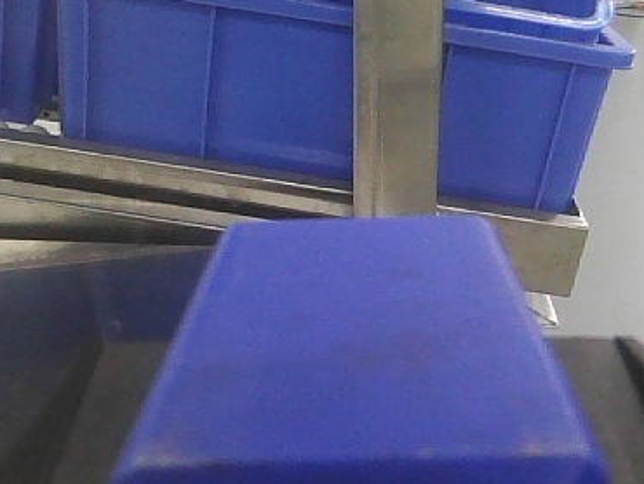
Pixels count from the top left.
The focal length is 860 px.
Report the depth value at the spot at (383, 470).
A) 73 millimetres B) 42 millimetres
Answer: A
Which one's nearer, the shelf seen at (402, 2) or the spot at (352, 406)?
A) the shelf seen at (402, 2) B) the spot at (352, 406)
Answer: B
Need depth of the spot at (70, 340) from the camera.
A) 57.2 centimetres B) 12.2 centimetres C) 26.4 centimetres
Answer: A
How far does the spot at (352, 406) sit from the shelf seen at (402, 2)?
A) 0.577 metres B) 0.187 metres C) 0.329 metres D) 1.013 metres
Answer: A
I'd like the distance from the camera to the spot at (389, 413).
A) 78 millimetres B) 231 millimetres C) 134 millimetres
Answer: A
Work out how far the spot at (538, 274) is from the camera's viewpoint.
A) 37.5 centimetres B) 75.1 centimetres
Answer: B
